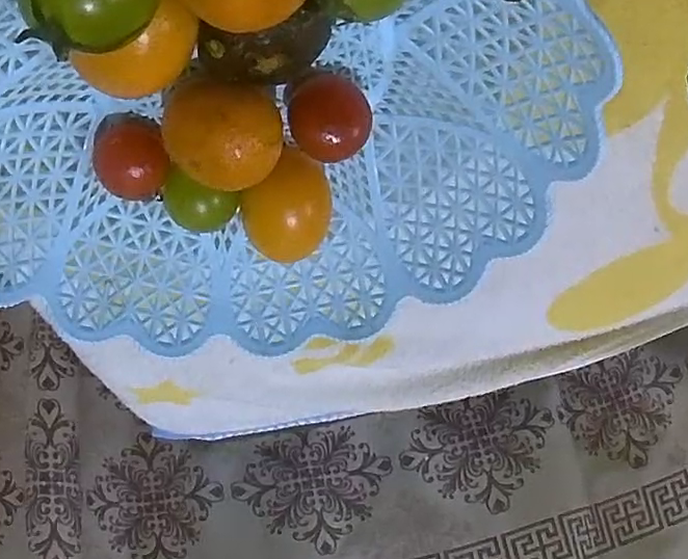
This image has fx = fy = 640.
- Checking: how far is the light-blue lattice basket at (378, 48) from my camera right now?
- Judging by eye, the light-blue lattice basket at (378, 48) is 20.8 centimeters from the camera.
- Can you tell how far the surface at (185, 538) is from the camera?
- The z-distance from the camera to the surface at (185, 538) is 54.9 centimeters.
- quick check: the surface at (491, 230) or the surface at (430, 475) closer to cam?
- Of the surface at (491, 230) and the surface at (430, 475), the shallower in depth is the surface at (491, 230).
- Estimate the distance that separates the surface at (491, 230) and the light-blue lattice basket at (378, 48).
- The vector from the surface at (491, 230) to the light-blue lattice basket at (378, 48) has a length of 7.9 centimeters.
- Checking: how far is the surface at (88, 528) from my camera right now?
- The distance from the camera to the surface at (88, 528) is 52.7 centimeters.
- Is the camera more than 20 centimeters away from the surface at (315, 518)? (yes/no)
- yes
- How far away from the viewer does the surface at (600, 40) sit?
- The camera is separated from the surface at (600, 40) by 15.1 centimeters.
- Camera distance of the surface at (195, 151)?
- Along the camera's viewing axis, the surface at (195, 151) is 18.7 centimeters out.
